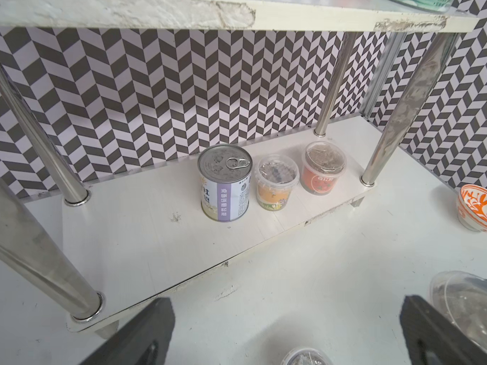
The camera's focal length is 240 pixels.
Would the gripper have to move left or right to meet the can at (225,162)?
Answer:
Left.
In gripper-forward terms, how far away is the can at (225,162) from the tips?
Answer:
Roughly 236 mm.
